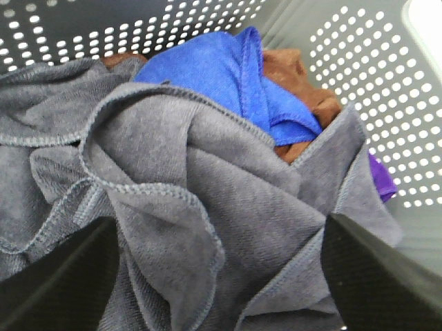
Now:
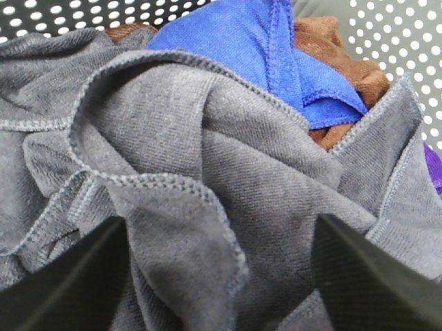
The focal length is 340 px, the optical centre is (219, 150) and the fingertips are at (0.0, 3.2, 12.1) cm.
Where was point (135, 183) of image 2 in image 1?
[136, 191]
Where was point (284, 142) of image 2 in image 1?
[253, 157]
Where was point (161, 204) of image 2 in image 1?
[156, 207]
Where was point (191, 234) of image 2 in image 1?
[178, 230]
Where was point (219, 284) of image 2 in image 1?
[201, 268]
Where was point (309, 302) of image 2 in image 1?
[272, 284]
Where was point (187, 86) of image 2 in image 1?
[175, 113]
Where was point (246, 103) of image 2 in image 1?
[222, 126]
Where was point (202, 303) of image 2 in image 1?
[187, 285]
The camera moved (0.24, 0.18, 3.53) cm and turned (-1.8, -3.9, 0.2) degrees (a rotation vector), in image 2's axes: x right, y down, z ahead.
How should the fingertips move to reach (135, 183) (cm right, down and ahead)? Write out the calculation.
In image 1: (136, 191)
Lens distortion: small
Without the rotation = (136, 191) rotated by (1.8, 3.9, -0.2) degrees = (161, 180)
Disparity in x = 161 - 135 = 26 px
Pixels from centre = 161 - 219 = -58 px
Depth = (focal length * move right - pixels from centre * move ahead) / disparity = (340 * 0.24 - (-58) * 3.53) / 26 = (81.6 - (-204.74)) / 26 = 286.34 / 26 = 11.0 cm
Right of the camera = (x - centre x) * depth / focal length = (135 - 219) * 11.0 / 340 = -2.7 cm
Down from the camera = (y - centre y) * depth / focal length = (183 - 150) * 11.0 / 340 = 1.1 cm
Offset = (right, down, depth) - fingertips = (-2.7, 1.1, 11.0) - (0.0, 3.2, 12.1) = (-2.7, -2.1, -1.1) cm
Is that point where the fingertips would close? no
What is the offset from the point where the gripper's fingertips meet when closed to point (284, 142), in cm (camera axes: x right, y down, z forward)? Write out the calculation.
In image 1: (253, 157)
Lens distortion: small
Without the rotation = (253, 157) rotated by (1.8, 3.9, -0.2) degrees = (277, 146)
Disparity in x = 277 - 284 = -7 px, too small to triangulate
Depth ~ 16.4 cm
Right of the camera = (x - centre x) * depth / focal length = (284 - 219) * 16.4 / 340 = 3.1 cm
Down from the camera = (y - centre y) * depth / focal length = (142 - 150) * 16.4 / 340 = -0.4 cm
Offset = (right, down, depth) - fingertips = (3.1, -0.4, 16.4) - (0.0, 3.2, 12.1) = (3.1, -3.6, 4.3) cm
Is that point where the fingertips would close? no
